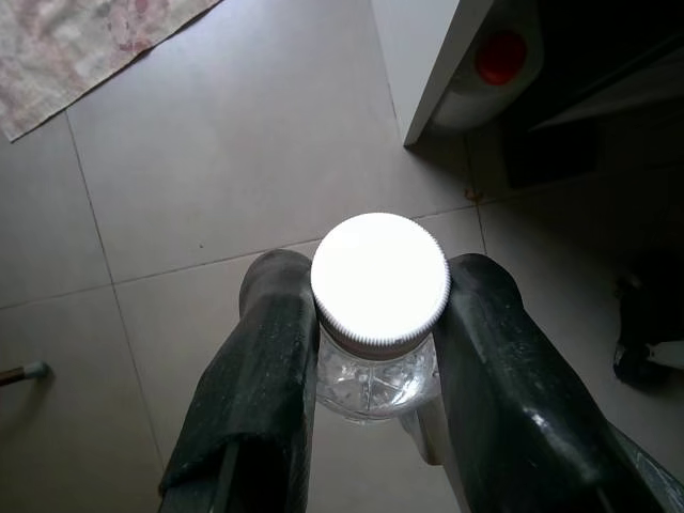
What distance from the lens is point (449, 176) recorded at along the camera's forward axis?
2.011 ft

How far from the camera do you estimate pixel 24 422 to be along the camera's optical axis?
0.781 m

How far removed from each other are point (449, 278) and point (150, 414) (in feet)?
2.571

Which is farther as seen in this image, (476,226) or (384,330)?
(476,226)

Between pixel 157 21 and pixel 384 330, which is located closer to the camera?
pixel 384 330

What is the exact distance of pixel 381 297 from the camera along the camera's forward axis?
0.082 metres

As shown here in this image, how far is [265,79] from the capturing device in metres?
0.626

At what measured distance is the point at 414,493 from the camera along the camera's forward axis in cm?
67.8

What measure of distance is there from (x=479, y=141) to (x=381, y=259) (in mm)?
571

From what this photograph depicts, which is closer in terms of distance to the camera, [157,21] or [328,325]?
[328,325]

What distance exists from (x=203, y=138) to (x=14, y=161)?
0.323m

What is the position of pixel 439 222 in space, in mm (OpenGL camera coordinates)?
(139, 48, -622)

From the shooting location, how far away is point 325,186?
63.3 cm

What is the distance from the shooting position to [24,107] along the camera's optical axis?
67.4 centimetres

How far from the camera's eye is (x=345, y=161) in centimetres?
62.5

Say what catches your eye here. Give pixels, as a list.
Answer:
- clear bottle (376, 376)

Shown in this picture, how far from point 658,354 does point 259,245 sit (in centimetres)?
58.7

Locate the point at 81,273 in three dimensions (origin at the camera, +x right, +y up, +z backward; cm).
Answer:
(-43.2, -2.7, -70.9)
